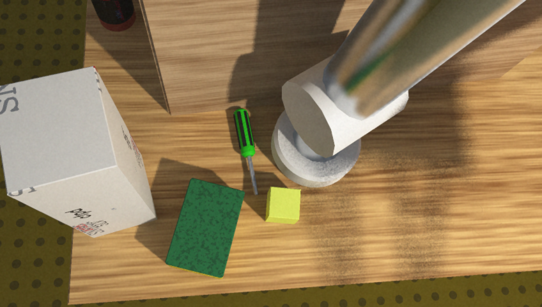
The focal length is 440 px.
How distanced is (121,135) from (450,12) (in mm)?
258

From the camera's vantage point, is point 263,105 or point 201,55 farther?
point 263,105

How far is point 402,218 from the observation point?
20.19 inches

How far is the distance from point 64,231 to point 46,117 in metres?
1.13

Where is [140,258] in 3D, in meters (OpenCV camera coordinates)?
(-0.138, 0.110, 0.466)

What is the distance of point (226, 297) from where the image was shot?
1289 millimetres

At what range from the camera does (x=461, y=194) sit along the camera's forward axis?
53.1 centimetres

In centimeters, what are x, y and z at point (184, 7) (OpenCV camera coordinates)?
(-6.5, -11.0, 33.4)

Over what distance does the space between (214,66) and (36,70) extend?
1.25 meters

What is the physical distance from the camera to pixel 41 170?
0.918 ft

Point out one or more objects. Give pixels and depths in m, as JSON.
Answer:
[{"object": "sponge", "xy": [205, 228], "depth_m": 0.445}, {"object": "screwdriver", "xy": [245, 141], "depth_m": 0.502}, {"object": "box", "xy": [73, 153], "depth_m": 0.285}, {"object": "block", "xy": [282, 205], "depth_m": 0.468}]

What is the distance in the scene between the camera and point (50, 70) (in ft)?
4.74

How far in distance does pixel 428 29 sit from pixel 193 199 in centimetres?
29.8

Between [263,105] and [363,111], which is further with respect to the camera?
[263,105]

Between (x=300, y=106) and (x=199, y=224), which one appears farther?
(x=199, y=224)

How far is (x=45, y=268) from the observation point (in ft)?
4.12

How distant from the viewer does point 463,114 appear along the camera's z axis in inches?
22.25

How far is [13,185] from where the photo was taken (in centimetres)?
27.5
